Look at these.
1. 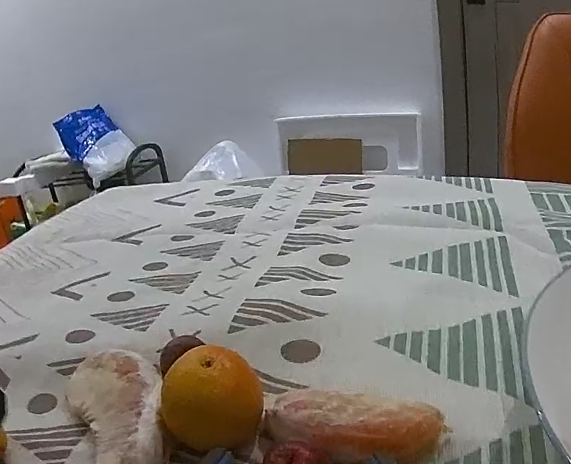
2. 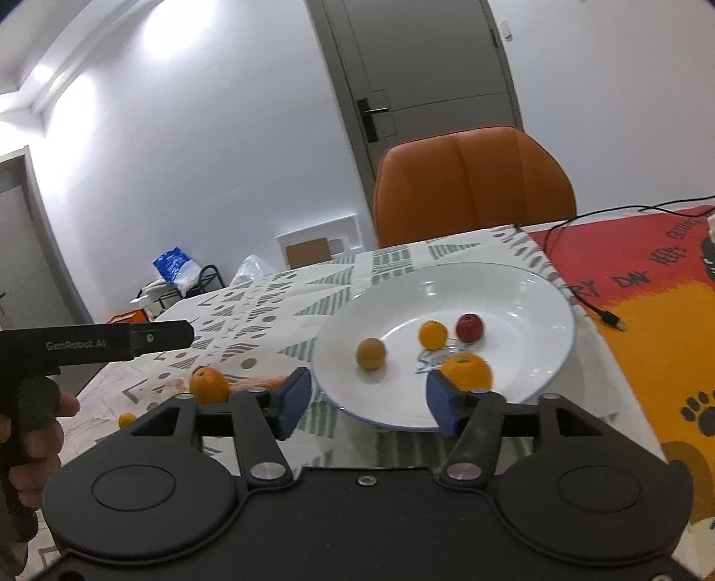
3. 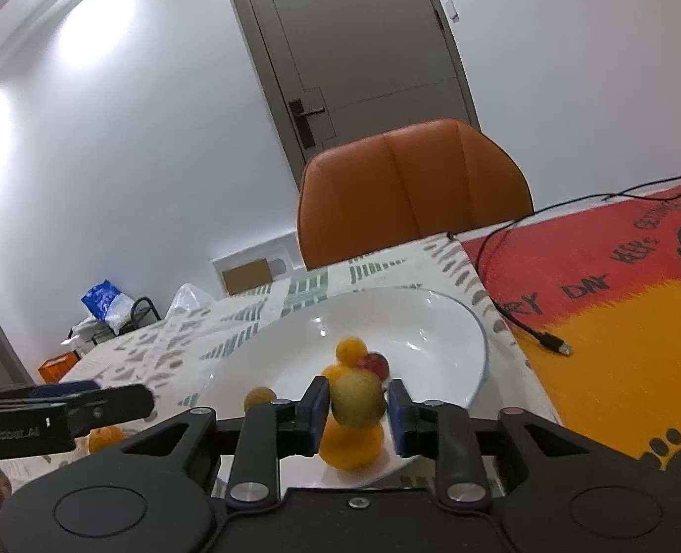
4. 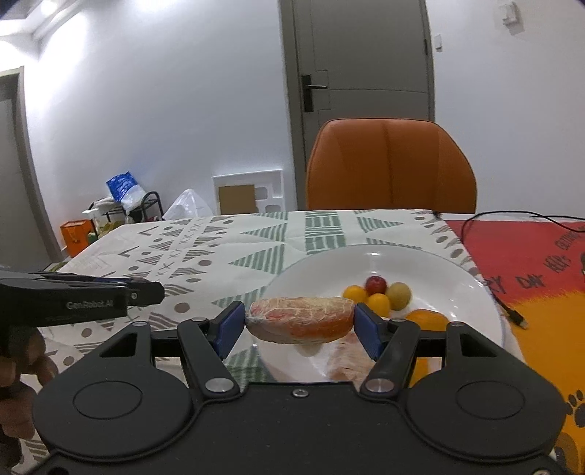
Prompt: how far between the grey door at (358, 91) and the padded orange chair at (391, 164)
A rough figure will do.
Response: 0.97 metres.

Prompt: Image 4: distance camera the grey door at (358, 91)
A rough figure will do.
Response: 1.41 metres.

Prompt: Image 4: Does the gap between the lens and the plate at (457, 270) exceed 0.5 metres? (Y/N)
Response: N.

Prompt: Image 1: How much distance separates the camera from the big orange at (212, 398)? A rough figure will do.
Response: 0.19 metres.

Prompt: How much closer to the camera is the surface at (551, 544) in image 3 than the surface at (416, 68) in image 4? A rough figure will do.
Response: 1.26 metres.

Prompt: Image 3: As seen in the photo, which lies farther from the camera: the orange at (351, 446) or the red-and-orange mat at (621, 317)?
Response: The red-and-orange mat.

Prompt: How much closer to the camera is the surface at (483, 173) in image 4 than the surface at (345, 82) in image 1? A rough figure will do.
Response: 0.66 metres.

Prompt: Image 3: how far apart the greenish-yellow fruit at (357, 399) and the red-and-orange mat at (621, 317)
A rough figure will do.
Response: 0.24 metres.

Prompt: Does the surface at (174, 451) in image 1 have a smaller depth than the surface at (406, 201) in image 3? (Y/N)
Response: Y.

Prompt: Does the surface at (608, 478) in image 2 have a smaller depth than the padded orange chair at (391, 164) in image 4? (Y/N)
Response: Y.

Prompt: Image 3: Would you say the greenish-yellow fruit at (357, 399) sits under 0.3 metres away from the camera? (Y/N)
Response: Y.

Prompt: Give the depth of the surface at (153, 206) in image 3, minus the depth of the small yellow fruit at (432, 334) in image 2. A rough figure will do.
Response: 1.44 metres.

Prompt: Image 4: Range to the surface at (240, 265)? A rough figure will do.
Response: 0.35 metres.

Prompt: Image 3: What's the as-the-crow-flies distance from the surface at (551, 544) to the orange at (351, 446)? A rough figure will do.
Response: 0.16 metres.

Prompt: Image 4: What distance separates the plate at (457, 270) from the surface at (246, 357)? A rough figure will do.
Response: 0.22 metres.

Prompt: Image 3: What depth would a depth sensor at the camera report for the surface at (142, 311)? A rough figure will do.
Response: 1.82 metres.

